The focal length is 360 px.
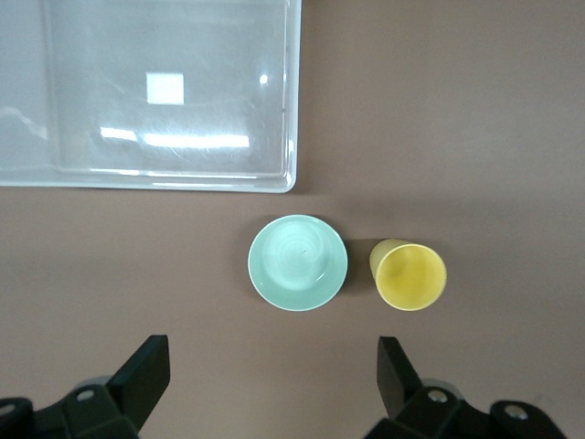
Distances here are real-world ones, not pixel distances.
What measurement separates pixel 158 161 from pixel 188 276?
15.3cm

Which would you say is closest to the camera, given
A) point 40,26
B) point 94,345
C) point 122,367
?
point 122,367

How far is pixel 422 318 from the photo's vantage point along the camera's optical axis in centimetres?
47.6

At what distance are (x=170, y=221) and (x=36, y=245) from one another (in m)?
0.18

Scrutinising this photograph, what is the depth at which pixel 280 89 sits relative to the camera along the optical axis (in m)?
0.43

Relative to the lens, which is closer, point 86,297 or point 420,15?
point 420,15

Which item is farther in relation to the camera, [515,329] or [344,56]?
[515,329]

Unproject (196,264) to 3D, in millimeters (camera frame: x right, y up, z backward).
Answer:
(-130, -54, -463)

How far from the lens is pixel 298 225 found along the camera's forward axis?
1.491 feet

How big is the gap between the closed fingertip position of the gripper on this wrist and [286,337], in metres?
0.33

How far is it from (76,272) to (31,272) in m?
0.06

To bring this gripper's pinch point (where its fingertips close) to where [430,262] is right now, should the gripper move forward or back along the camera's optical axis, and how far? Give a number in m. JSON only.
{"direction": "forward", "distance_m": 0.246}

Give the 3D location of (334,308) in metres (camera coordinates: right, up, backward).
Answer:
(0.052, -0.114, -0.473)

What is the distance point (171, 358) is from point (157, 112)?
324 mm

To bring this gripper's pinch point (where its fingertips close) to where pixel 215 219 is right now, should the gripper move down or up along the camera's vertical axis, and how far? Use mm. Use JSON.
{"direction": "up", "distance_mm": 68}

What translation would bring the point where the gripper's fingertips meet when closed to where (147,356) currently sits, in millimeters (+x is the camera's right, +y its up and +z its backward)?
(-45, 13, 34)

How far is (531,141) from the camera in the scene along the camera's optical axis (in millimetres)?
445

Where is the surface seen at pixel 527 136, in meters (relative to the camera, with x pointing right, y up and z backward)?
(0.294, 0.110, -0.444)

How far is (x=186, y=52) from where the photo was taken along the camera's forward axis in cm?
42.5

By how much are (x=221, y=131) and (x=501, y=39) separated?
0.36 m

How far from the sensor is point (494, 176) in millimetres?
451

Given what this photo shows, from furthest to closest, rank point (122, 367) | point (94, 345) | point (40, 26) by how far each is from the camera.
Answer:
point (94, 345) > point (40, 26) > point (122, 367)

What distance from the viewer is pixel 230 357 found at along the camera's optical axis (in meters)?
0.48

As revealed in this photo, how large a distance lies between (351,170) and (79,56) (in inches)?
14.11

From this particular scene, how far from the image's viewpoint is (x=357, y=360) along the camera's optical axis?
0.48 meters

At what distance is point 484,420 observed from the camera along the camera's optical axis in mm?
100

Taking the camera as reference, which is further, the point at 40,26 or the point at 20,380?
the point at 20,380
